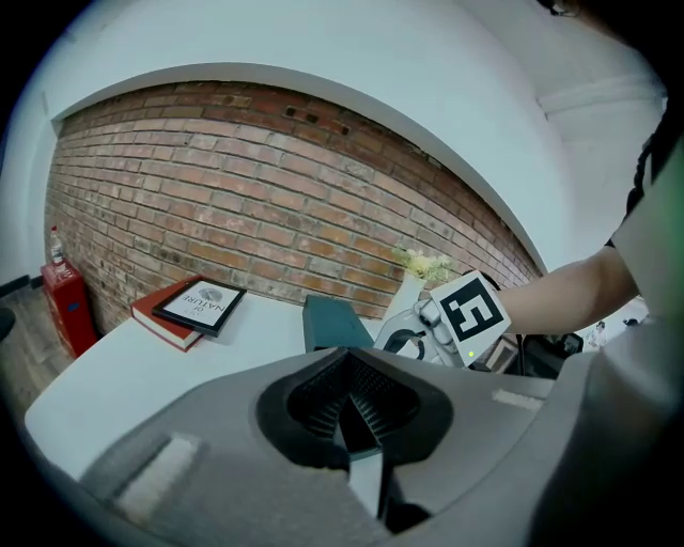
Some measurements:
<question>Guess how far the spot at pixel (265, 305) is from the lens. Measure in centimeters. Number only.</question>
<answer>49</answer>
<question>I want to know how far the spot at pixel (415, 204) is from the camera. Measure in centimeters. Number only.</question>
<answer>56</answer>
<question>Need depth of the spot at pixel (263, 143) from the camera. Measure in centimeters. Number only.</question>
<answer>41</answer>
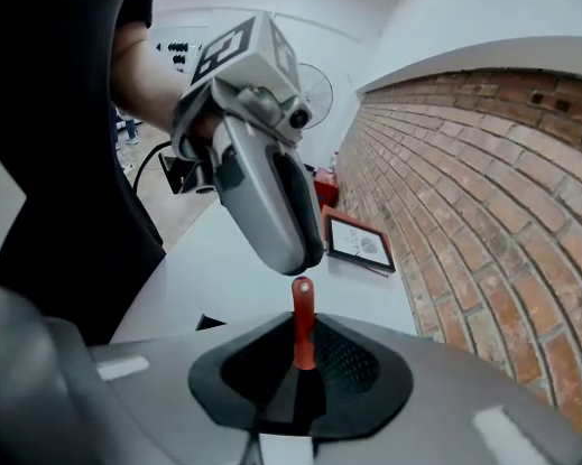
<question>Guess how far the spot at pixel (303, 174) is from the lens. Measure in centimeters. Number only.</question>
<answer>14</answer>
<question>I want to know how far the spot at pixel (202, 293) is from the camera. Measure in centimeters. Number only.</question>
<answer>27</answer>
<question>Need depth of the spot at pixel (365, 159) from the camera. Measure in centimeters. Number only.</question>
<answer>112</answer>
